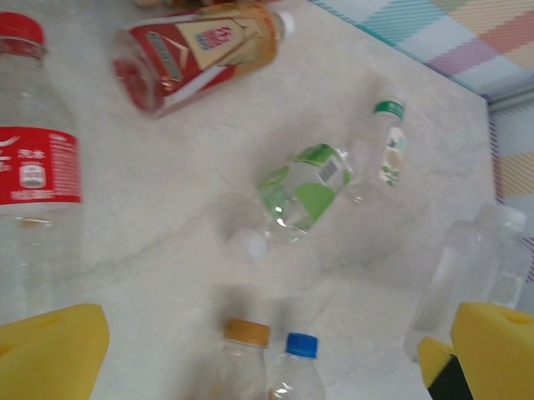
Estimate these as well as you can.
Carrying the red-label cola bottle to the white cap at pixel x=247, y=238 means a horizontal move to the right in the frame.
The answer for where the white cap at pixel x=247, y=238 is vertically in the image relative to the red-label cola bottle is down.
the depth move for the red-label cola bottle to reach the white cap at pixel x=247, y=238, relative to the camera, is farther
